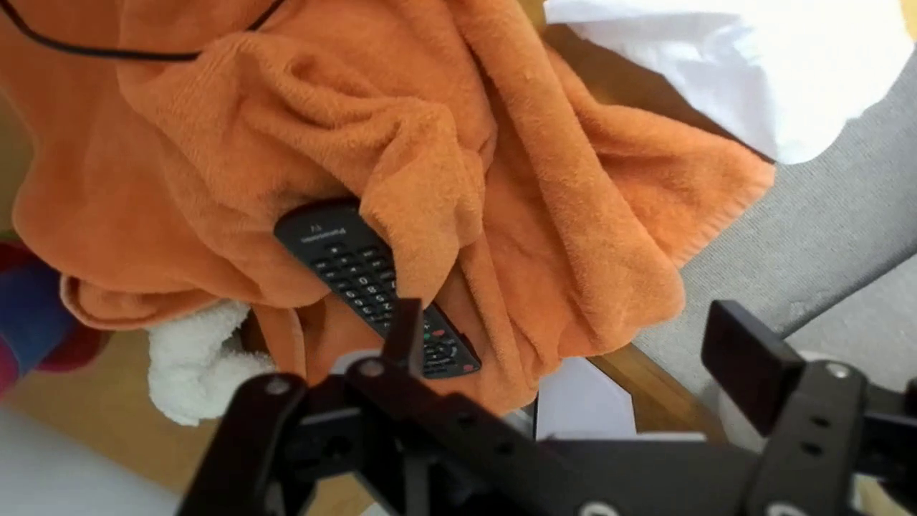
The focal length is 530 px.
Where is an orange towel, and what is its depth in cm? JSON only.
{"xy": [430, 172], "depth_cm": 24.6}
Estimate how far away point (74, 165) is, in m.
0.349
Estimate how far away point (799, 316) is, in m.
1.225
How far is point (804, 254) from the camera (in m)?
1.152
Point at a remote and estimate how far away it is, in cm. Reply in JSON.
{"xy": [362, 290], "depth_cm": 31.5}
